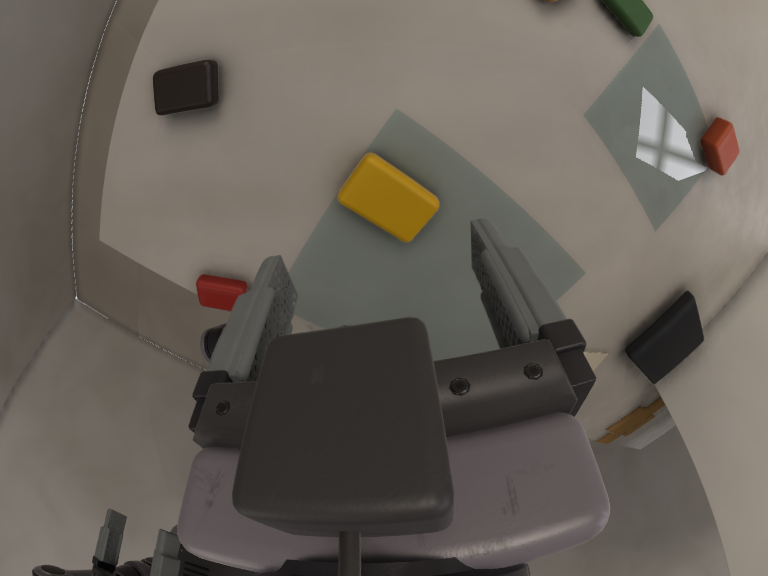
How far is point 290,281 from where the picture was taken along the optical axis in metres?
0.159

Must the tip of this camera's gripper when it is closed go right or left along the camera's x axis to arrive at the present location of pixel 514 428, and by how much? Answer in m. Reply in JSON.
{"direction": "right", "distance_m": 0.030}

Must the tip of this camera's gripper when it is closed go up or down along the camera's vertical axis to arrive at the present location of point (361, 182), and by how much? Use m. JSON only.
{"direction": "up", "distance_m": 0.061}

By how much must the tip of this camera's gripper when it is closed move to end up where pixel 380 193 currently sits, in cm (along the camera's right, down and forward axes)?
(0.0, -5.5, 6.5)

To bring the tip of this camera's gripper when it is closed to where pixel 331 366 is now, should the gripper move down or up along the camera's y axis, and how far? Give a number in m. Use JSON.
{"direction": "down", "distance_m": 0.027}

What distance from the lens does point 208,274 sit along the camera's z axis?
0.931ft

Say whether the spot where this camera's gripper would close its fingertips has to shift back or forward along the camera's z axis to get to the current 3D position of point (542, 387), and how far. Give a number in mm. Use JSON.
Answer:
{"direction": "back", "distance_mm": 96}

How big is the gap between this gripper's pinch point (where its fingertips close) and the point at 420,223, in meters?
0.094

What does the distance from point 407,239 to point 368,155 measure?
0.241 feet

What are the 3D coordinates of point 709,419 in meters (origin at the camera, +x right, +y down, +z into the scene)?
(0.593, 0.240, 0.312)

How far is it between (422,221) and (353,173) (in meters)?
0.064

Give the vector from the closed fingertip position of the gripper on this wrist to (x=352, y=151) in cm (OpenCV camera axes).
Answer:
(-2.1, -8.8, 6.3)

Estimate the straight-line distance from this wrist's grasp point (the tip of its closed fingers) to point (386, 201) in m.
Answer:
0.085

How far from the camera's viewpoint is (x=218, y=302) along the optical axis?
0.930ft

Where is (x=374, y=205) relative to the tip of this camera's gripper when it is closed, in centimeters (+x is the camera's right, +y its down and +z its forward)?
(-0.4, -4.7, 7.1)

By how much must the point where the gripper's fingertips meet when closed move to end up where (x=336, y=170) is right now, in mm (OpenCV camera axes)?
(-34, -76, 72)

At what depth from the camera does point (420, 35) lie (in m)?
0.167

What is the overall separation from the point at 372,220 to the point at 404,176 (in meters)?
0.042

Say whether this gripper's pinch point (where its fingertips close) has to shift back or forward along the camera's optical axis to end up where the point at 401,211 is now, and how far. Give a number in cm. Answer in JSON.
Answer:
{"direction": "forward", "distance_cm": 7.4}

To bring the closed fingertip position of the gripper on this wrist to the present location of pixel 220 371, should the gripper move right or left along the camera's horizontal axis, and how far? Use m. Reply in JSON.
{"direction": "left", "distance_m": 0.052}
